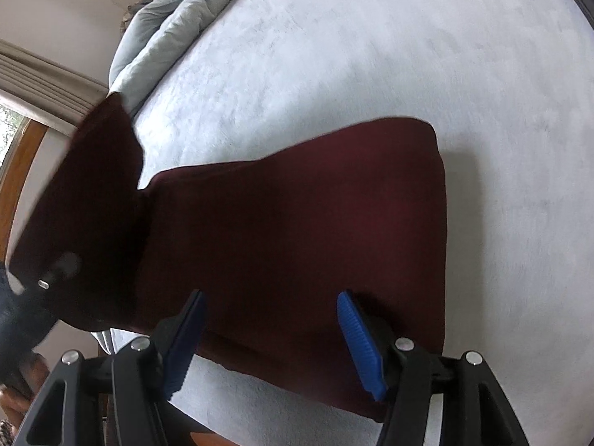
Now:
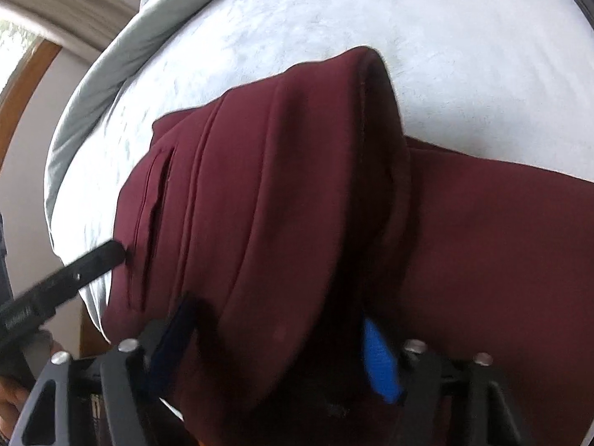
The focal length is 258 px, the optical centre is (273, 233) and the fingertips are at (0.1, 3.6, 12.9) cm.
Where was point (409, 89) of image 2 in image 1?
[262, 128]
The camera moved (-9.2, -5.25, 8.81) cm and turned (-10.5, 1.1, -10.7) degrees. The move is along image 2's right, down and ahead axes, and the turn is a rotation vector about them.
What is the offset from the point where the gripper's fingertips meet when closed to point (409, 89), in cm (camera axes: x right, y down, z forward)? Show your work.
Match in image 1: (262, 128)
Lens distortion: too large to triangulate
Depth ≈ 14.8 cm
Right of the camera ≈ 10.1 cm
Down from the camera ≈ -10.6 cm
Offset = (right, down, depth) − fingertips = (10.1, -10.6, 14.8) − (0.1, 3.6, 12.9) = (10.0, -14.2, 1.9) cm
Is that point where the fingertips would close? no
